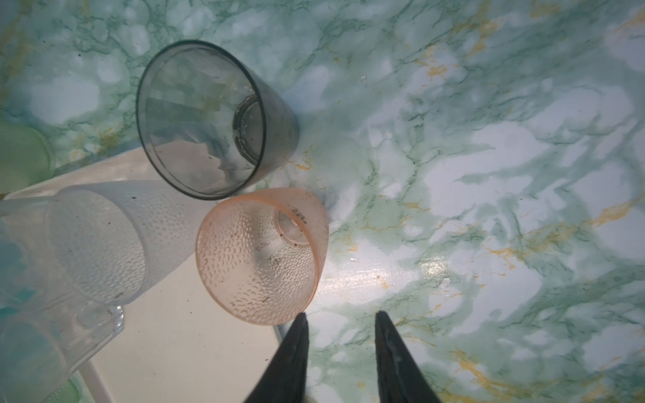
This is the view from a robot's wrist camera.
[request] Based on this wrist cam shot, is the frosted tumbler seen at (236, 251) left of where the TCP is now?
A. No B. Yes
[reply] B.
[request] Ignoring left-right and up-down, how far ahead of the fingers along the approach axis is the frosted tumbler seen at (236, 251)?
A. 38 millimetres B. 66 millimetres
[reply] B.
